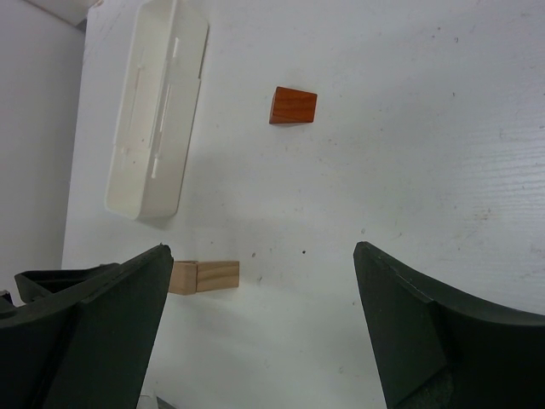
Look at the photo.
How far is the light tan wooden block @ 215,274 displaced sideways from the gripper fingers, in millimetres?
Left by 56 millimetres
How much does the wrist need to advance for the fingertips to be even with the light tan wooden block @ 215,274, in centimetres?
9.1 centimetres
